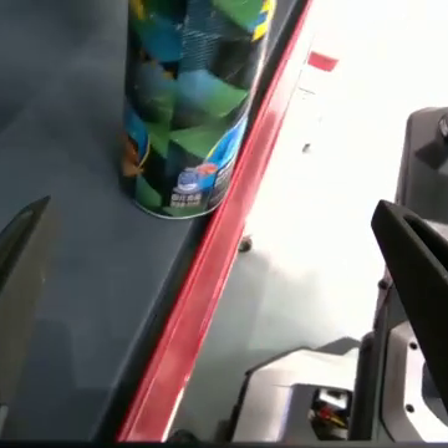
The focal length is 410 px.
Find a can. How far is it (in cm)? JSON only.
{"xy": [194, 37], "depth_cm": 14.3}
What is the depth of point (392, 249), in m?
0.12
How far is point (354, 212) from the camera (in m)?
1.43
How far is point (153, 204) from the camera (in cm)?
22.6
